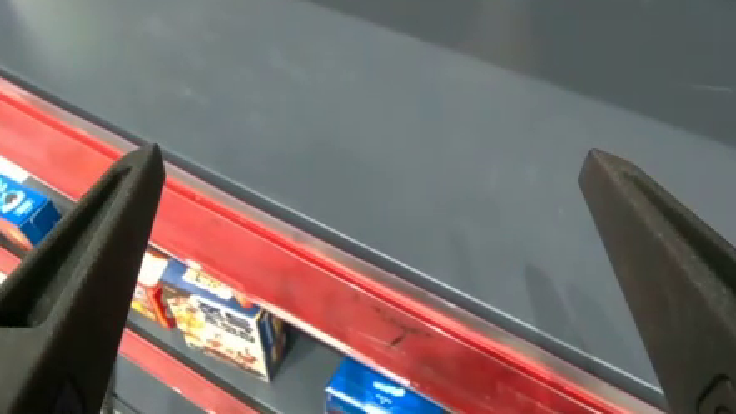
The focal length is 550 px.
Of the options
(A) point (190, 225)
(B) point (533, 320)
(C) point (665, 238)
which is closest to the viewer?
(C) point (665, 238)

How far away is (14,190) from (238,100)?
48.0cm

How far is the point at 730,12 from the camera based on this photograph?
387 millimetres

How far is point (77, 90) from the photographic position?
0.297 metres

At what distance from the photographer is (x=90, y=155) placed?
0.306 metres

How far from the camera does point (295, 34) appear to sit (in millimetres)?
334

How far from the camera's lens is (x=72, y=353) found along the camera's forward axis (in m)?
0.077

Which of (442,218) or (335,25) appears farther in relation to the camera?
(335,25)

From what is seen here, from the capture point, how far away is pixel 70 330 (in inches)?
3.00

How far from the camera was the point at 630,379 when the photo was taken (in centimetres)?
22.0

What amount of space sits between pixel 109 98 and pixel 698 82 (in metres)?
0.349

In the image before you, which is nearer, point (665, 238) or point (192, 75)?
point (665, 238)

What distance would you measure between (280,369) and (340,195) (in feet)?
1.315

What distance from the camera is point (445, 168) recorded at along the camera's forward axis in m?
0.281

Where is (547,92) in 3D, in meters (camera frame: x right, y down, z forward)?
(0.104, -0.067, 0.320)

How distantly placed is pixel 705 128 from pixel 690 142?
0.055ft

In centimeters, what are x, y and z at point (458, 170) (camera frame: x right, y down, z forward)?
(4.6, -1.9, 28.1)

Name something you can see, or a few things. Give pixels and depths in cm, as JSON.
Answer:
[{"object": "grey shelf", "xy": [475, 98], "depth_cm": 31.3}]
